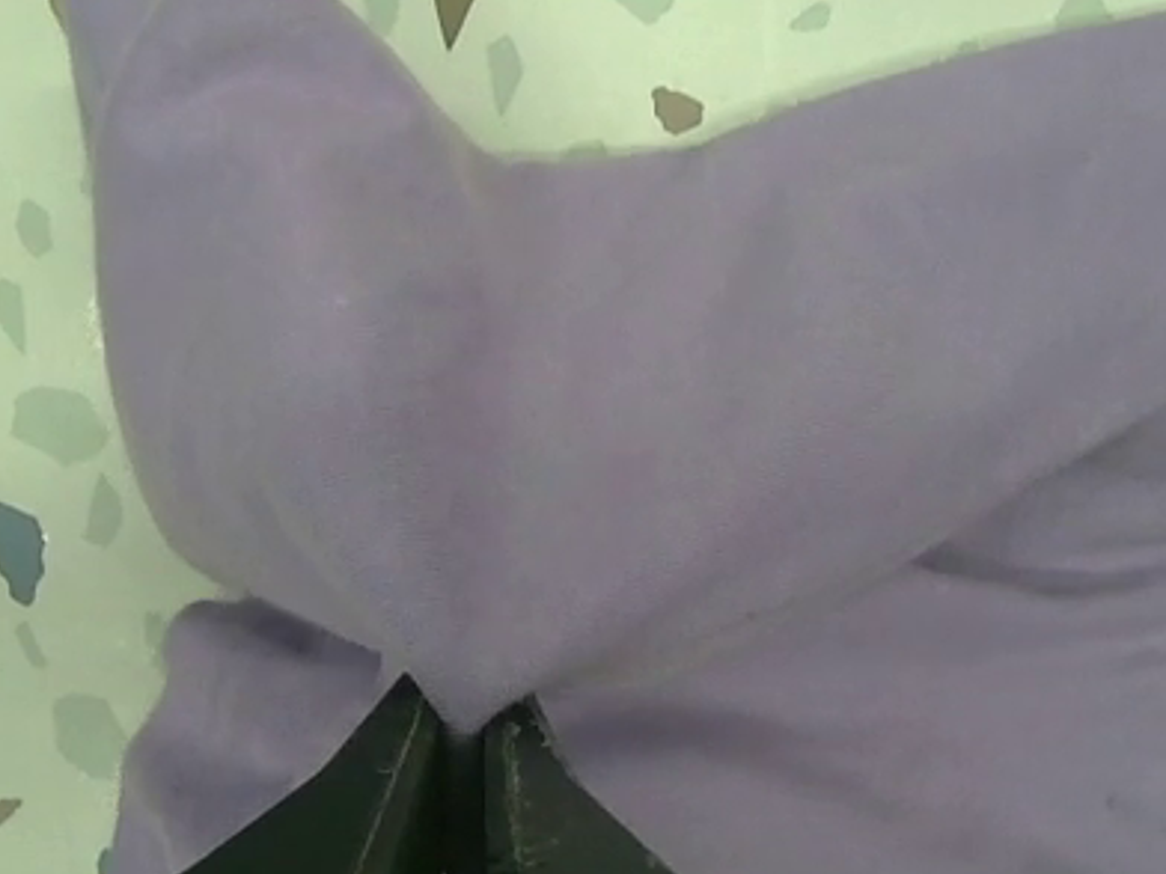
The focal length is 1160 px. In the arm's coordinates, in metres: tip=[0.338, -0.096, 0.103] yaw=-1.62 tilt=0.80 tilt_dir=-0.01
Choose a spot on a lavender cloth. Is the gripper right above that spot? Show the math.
Lavender cloth: at (938, 465)
Spot straight below the gripper: (501, 612)
Gap right in the image: about 0.083 m
Gap up in the image: about 0.030 m
Image right, in the arm's axes = (cos(yaw), sin(yaw)) = (cos(-1.62), sin(-1.62)) = (-0.049, -0.999)
Image up, in the arm's axes = (-sin(yaw), cos(yaw)) = (0.999, -0.049)
Move = gap right * image right + gap up * image up = 0.083 * (-0.049, -0.999) + 0.030 * (0.999, -0.049) = (0.026, -0.084) m
New position = tip + move = (0.338, -0.096) + (0.026, -0.084) = (0.364, -0.180) m
Length of the move = sqrt(0.026^2 + (-0.084)^2) = 0.088 m
Lined up (within 0.02 m)? 0.088 >= 0.02, so no
